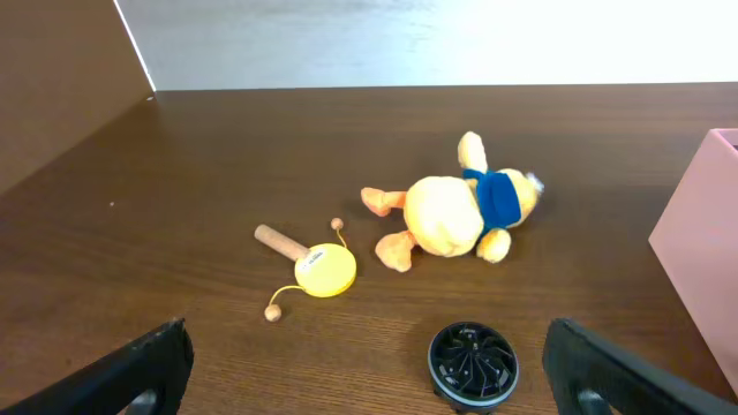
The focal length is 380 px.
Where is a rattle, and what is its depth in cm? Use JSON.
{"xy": [326, 261], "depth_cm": 30.8}
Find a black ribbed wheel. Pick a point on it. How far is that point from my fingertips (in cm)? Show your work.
Where the fingertips would meet: at (367, 341), depth: about 9.5 cm
Black ribbed wheel: at (473, 359), depth: about 21.8 cm
Forward = object depth - fingertip depth = 21.8 - 9.5 = 12.3 cm
Right of the fingertips: about 6.1 cm
Down from the fingertips: about 5.4 cm
Total distance = sqrt(forward^2 + right^2 + down^2) = sqrt(12.3^2 + 6.1^2 + 5.4^2) = 14.8 cm
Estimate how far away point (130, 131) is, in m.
0.57
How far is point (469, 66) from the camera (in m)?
0.57
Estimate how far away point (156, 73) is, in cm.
67.7
